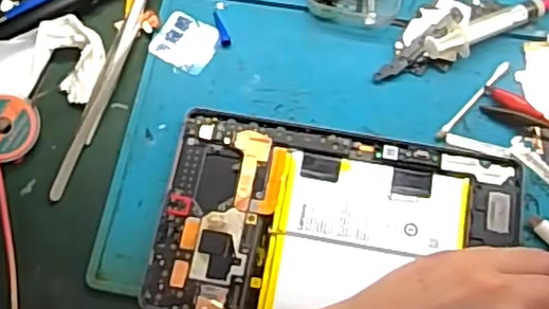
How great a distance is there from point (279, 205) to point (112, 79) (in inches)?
5.43

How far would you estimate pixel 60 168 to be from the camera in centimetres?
41.5

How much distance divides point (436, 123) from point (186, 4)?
0.599 ft

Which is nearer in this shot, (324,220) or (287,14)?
(324,220)

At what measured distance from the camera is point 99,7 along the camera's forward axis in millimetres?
455

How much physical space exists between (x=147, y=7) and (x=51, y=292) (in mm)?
195

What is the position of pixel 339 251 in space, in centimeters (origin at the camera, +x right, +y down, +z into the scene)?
(3.7, 5.6, 39.1)

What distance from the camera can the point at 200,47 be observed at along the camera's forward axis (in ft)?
1.469

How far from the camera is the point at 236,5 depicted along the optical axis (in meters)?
0.457

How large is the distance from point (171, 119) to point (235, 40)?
0.069 metres

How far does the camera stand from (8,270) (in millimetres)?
381

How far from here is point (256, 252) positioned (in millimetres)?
390

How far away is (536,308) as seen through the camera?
1.035 feet

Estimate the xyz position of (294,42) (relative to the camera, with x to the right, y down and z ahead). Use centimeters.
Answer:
(1.3, -7.4, 44.6)

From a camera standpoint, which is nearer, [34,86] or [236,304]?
[236,304]

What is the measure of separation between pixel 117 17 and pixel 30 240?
15.9cm

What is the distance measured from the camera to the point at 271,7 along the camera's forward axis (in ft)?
1.493

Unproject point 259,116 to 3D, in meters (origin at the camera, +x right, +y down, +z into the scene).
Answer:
(-0.009, -0.024, 0.425)

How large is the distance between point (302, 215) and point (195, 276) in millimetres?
71

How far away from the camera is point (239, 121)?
0.423 metres
